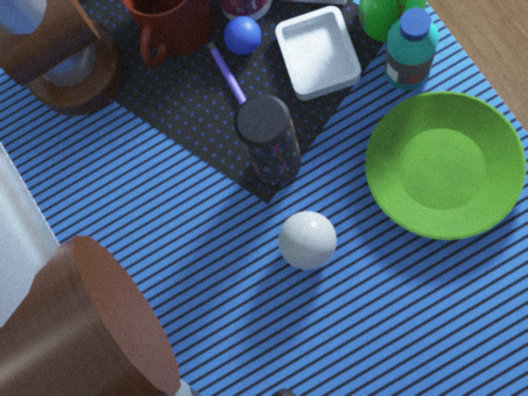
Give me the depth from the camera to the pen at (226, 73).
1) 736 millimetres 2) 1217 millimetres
1)
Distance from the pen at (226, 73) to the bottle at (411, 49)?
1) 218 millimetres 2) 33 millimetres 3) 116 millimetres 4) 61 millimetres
1)
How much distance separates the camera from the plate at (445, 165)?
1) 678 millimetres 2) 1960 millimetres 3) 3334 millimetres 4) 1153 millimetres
1)
